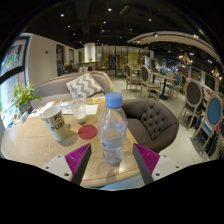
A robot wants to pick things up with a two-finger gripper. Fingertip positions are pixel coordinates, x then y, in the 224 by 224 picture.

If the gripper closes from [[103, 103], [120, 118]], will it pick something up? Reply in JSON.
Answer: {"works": true}

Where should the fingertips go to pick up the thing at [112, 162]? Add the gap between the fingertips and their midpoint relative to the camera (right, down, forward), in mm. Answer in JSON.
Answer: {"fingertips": [[98, 113], [124, 104]], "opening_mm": 65, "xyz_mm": [0, -6, 177]}

